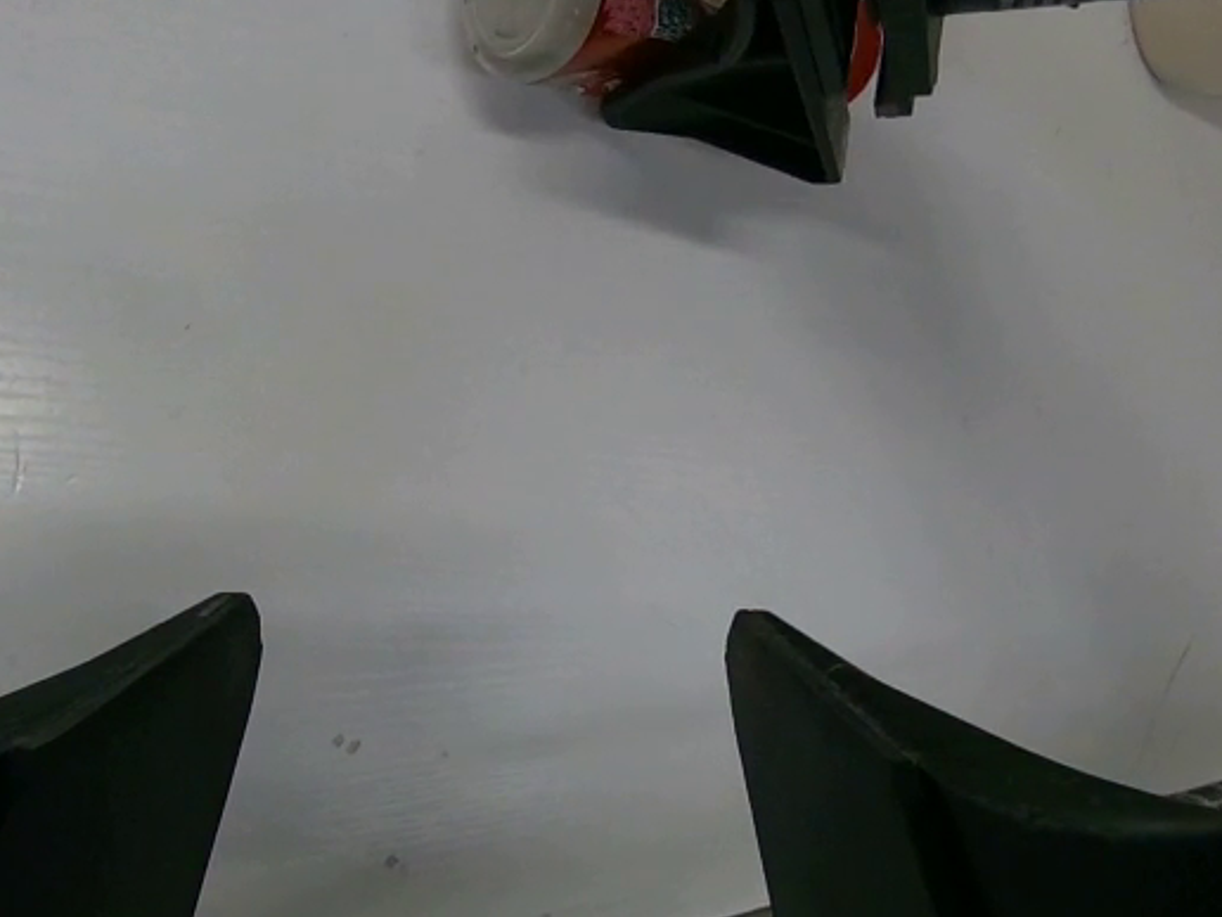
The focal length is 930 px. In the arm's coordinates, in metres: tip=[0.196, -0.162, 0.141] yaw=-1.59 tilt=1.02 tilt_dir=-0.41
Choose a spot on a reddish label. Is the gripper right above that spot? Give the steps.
Reddish label: pixel (645, 17)
Where the gripper would land: (263, 584)
Offset right in the picture ≈ 0.091 m
Offset up in the picture ≈ 0.162 m
Picture right, in the arm's axes = (cos(yaw), sin(yaw)) = (cos(-1.59), sin(-1.59)) = (-0.019, -1.000)
Picture up, in the arm's axes = (-sin(yaw), cos(yaw)) = (1.000, -0.019)
Move = offset right × picture right + offset up × picture up = 0.091 × (-0.019, -1.000) + 0.162 × (1.000, -0.019) = (0.160, -0.094) m
New position = tip + move = (0.196, -0.162) + (0.160, -0.094) = (0.356, -0.256) m
Length of the move = √(0.160² + (-0.094)²) = 0.186 m
Lined up (within 0.02 m)? 0.186 ≥ 0.02, so no
